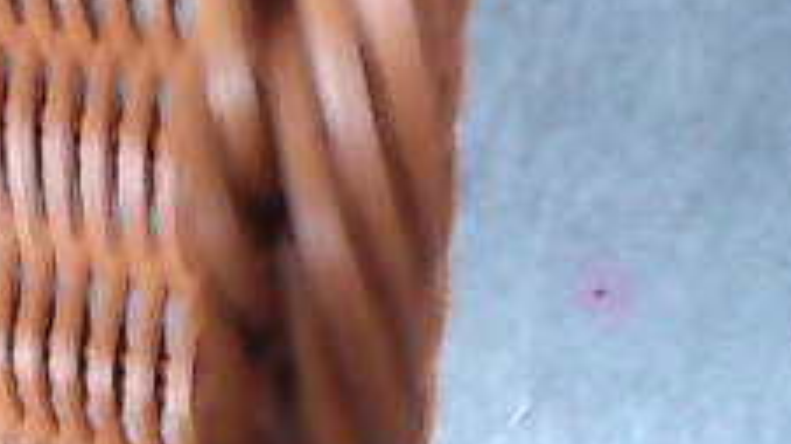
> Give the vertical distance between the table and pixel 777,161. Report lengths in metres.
~0.000 metres
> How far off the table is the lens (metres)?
~0.294 metres
